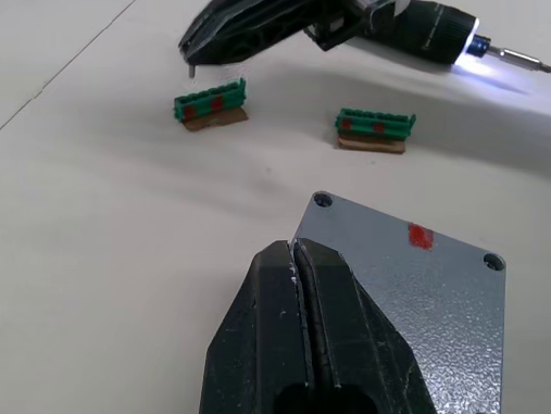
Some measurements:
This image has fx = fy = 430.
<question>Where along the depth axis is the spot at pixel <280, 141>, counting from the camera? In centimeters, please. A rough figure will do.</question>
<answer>26 centimeters</answer>
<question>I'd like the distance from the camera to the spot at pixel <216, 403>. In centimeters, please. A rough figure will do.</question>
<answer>6 centimeters</answer>
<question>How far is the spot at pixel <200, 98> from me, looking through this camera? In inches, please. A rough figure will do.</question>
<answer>10 inches</answer>
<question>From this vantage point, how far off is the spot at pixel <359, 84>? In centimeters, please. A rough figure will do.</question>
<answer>30 centimeters</answer>
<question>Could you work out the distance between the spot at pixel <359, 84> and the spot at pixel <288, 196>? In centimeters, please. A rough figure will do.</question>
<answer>12 centimeters</answer>
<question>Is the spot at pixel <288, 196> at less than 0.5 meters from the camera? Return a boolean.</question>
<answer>true</answer>
